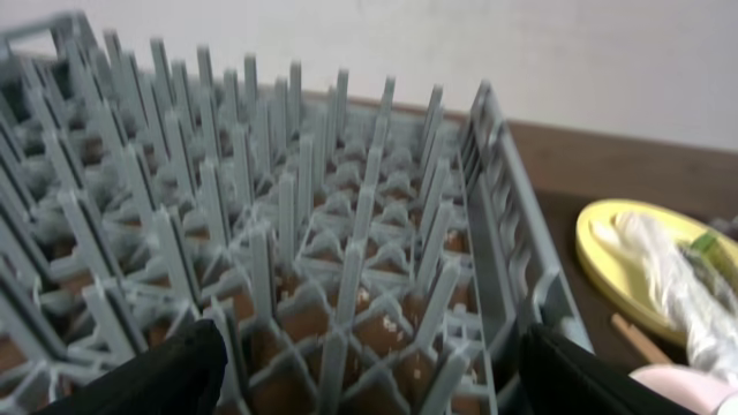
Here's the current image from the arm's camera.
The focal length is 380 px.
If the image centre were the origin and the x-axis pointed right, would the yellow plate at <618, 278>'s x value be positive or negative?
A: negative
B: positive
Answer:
B
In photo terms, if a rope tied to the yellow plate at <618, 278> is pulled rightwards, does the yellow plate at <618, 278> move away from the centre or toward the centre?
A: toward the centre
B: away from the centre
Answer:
B
